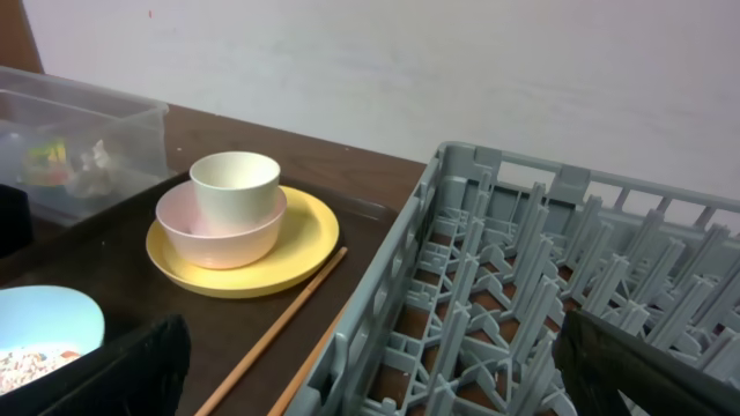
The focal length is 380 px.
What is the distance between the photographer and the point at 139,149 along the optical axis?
407 mm

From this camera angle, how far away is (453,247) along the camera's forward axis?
1.332 feet

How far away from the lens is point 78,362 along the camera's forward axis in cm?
6.7

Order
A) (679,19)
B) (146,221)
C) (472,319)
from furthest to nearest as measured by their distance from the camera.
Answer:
(679,19) > (146,221) > (472,319)

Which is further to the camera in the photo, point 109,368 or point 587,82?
point 587,82

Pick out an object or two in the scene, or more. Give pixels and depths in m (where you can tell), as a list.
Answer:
- yellow plate (295,247): 0.386 m
- white cup (234,186)
- pink bowl (221,242): 0.319 m

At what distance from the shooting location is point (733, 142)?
0.474 m

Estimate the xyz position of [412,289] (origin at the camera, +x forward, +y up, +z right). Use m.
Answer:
(0.348, -0.077, 0.042)

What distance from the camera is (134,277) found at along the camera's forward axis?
33.0cm

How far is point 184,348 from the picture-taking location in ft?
0.302

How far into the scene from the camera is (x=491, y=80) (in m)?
0.537

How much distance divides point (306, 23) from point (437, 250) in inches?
16.56

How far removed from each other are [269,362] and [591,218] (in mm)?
339

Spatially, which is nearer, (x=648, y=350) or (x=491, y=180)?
(x=648, y=350)

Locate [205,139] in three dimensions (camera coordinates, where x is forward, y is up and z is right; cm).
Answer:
(62.4, 11.2, -26.9)

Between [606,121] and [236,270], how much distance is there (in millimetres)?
510

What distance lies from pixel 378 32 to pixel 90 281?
478 millimetres

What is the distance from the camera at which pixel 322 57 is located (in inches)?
23.90
